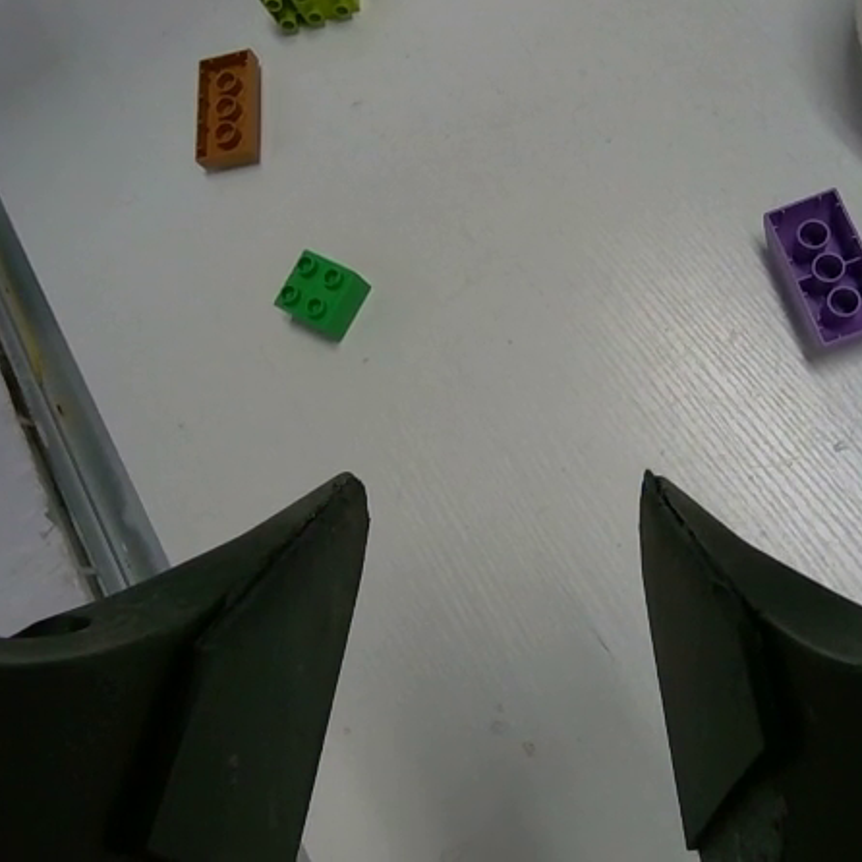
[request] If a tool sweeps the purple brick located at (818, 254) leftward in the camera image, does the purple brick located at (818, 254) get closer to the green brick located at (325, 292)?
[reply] yes
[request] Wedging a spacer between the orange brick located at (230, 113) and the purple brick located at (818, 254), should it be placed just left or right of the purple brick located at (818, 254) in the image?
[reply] left
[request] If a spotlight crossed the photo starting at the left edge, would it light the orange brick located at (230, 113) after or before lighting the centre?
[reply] before
